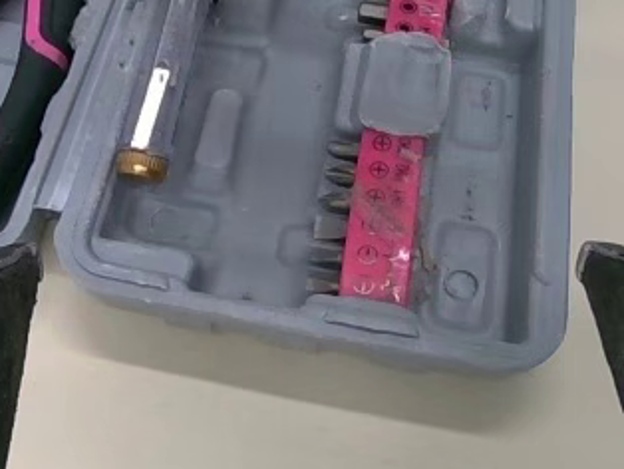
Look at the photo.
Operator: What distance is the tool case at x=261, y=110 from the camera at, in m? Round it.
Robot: 0.21 meters
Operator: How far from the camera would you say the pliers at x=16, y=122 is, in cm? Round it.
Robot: 20 centimeters
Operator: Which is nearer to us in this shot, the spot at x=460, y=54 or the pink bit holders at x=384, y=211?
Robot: The pink bit holders at x=384, y=211
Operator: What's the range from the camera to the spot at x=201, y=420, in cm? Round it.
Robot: 18 centimeters
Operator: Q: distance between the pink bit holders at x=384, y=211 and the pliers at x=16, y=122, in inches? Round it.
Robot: 4 inches
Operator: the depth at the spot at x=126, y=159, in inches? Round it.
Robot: 7 inches
